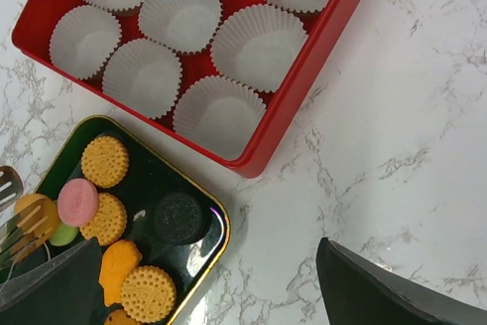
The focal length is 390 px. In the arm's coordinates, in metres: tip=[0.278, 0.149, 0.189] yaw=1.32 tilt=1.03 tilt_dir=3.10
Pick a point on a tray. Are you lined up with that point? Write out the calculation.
Tray: at (152, 177)
Spot straight below the gripper: (278, 247)
Gap right in the picture ~ -0.111 m
Gap up in the picture ~ 0.062 m
Picture right, in the arm's axes = (cos(yaw), sin(yaw)) = (cos(1.32), sin(1.32)) = (0.248, 0.969)
Picture up, in the arm's axes = (-sin(yaw), cos(yaw)) = (-0.969, 0.248)
Move = gap right * picture right + gap up * picture up = -0.111 * (0.248, 0.969) + 0.062 * (-0.969, 0.248) = (-0.088, -0.092) m
Goal = tip + move = (0.278, 0.149) + (-0.088, -0.092) = (0.190, 0.057) m
Length of the move = sqrt((-0.088)**2 + (-0.092)**2) = 0.127 m
Lined up (within 0.02 m)? 0.127 >= 0.02, so no
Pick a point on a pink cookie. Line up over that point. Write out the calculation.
Pink cookie: at (77, 202)
Spot straight below the gripper: (278, 247)
Gap right in the picture ~ -0.177 m
Gap up in the picture ~ 0.041 m
Picture right, in the arm's axes = (cos(yaw), sin(yaw)) = (cos(1.32), sin(1.32)) = (0.248, 0.969)
Picture up, in the arm's axes = (-sin(yaw), cos(yaw)) = (-0.969, 0.248)
Move = gap right * picture right + gap up * picture up = -0.177 * (0.248, 0.969) + 0.041 * (-0.969, 0.248) = (-0.084, -0.161) m
Goal = tip + move = (0.278, 0.149) + (-0.084, -0.161) = (0.194, -0.012) m
Length of the move = sqrt((-0.084)**2 + (-0.161)**2) = 0.182 m
Lined up before moving (within 0.02 m)? 0.182 >= 0.02, so no
